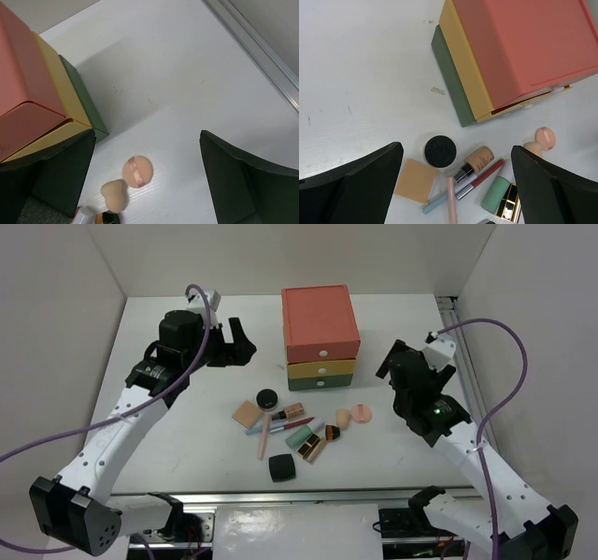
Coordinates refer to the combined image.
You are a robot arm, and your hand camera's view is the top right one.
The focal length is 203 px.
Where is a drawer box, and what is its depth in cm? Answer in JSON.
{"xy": [526, 46], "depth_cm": 25.2}
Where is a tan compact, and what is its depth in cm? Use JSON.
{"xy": [415, 179], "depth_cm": 37.5}
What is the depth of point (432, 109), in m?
0.421
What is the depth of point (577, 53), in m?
0.284
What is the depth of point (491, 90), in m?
0.295
